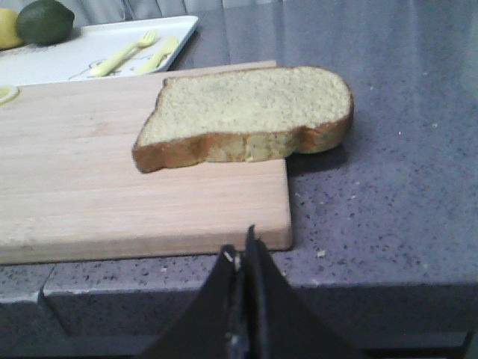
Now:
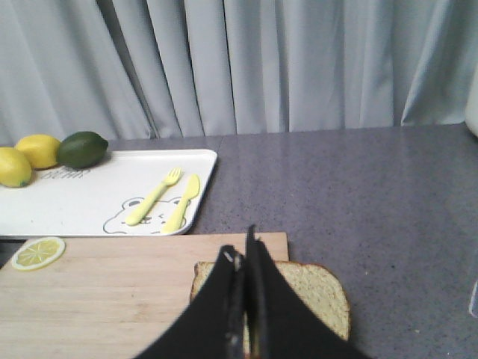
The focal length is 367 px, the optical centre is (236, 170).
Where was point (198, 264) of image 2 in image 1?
[167, 78]
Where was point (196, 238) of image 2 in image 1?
[170, 74]
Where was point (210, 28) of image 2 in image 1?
out of view
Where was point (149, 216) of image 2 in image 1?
[118, 70]
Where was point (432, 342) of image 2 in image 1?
[454, 132]
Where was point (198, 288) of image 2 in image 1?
[166, 95]
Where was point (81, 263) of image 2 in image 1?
[35, 102]
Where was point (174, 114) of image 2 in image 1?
out of view
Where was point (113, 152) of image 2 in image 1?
[82, 28]
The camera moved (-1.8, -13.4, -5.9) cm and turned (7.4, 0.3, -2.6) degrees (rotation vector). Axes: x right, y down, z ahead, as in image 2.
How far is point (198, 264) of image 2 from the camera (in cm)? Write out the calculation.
Same point in image 1: (167, 78)
Lens distortion: small
Corrected for the turn = (167, 78) rotated by (-7.4, -0.3, 2.6) degrees = (170, 124)
Shift in y = 124 - 264 = -140 px
Pixels from centre = 124 - 170 = -46 px
Depth = (focal length * move down - pixels from centre * move ahead) / shift = (367 * (-13.4) - (-46) * (-5.9)) / (-140) = (-4917.8 - 271.4) / (-140) = -5189.2 / (-140) = 37.1 cm
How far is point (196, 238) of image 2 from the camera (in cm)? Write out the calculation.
Same point in image 1: (170, 74)
Lens distortion: small
Corrected for the turn = (170, 74) rotated by (-7.4, -0.3, 2.6) degrees = (173, 120)
Shift in y = 120 - 238 = -118 px
Pixels from centre = 120 - 170 = -50 px
Depth = (focal length * move down - pixels from centre * move ahead) / shift = (367 * (-13.4) - (-50) * (-5.9)) / (-118) = (-4917.8 - 295) / (-118) = -5212.8 / (-118) = 44.2 cm
